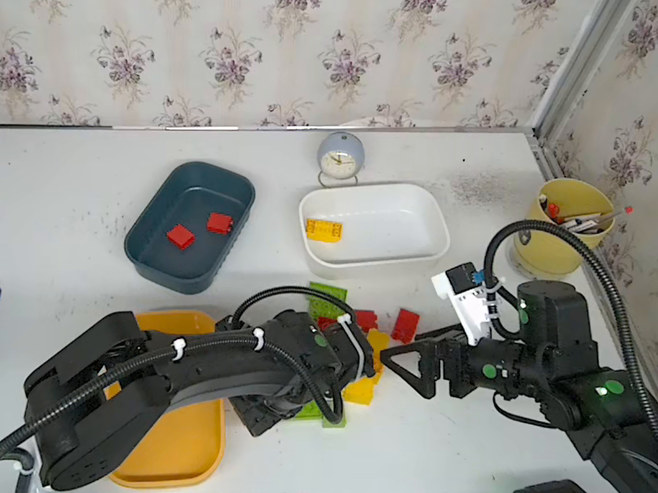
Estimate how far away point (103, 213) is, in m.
1.10
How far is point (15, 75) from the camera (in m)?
1.20
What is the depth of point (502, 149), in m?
1.23
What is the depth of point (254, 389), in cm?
58.3
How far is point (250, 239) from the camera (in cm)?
107.5
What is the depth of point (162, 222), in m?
1.06
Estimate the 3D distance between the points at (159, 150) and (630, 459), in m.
0.94
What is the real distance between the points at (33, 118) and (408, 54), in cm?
77.9
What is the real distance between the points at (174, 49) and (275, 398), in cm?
72.7
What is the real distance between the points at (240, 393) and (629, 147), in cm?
87.5
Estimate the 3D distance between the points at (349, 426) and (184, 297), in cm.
32.6
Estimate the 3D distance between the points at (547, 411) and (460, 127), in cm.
80.4
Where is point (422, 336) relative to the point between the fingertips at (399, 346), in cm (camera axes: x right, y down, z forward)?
3.8, -0.7, 2.8
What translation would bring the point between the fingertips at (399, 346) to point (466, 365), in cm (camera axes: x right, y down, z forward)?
5.4, -0.2, -8.9
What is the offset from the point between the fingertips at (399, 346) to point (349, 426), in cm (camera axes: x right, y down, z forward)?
-5.1, 13.8, 8.7
